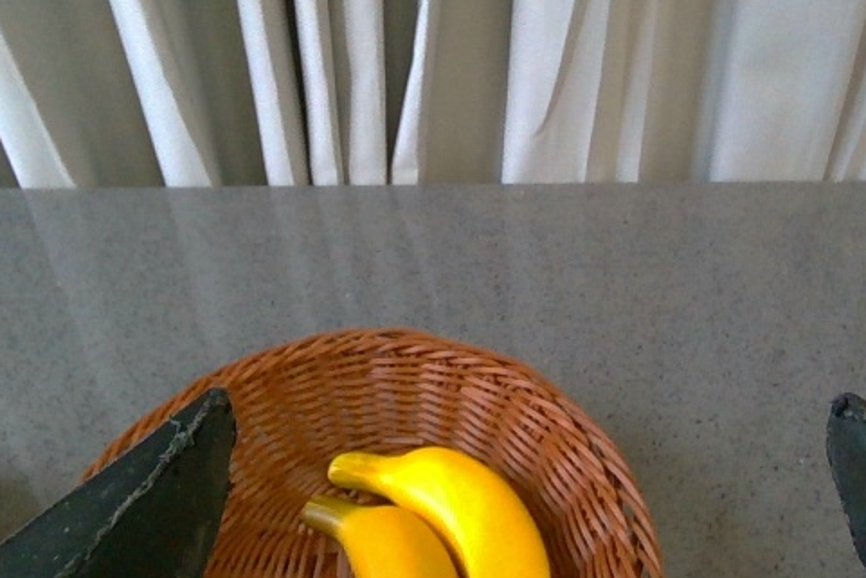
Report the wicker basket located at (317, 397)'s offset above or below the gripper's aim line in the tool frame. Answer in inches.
The gripper's vertical error to the wicker basket located at (317, 397), expressed in its own frame, is 7.0 inches down.

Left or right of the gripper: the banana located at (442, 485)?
For the banana located at (442, 485), it's left.

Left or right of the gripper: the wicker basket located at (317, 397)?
For the wicker basket located at (317, 397), it's left.

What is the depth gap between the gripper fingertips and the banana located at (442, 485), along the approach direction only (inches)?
About 5.8 inches along the axis.

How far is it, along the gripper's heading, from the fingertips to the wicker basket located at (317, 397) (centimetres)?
The wicker basket located at (317, 397) is 20.5 centimetres ahead.

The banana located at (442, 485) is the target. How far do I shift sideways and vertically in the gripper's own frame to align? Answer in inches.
Aligning the claw with the banana located at (442, 485) in the gripper frame takes 0.9 inches left and 7.0 inches down.

